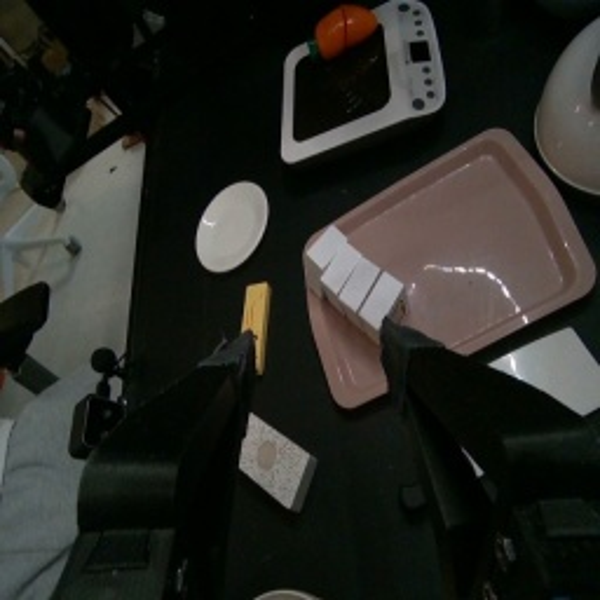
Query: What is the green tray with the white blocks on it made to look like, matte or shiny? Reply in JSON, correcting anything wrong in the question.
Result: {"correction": "the tray is pink, not green", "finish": "shiny"}
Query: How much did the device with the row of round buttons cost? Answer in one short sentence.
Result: The photo can't tell us its price.
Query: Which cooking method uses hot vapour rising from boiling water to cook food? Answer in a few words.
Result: Steaming
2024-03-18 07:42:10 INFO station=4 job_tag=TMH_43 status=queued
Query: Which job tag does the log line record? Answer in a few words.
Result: The job tag is TMH_43.
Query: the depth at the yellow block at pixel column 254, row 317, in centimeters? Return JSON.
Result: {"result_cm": 39.9}
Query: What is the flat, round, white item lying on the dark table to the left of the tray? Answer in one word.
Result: Plate
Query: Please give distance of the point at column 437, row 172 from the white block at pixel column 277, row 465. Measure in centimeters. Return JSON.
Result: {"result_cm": 26.6}
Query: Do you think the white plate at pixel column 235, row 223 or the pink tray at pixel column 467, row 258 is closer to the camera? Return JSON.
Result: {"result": "pink tray"}
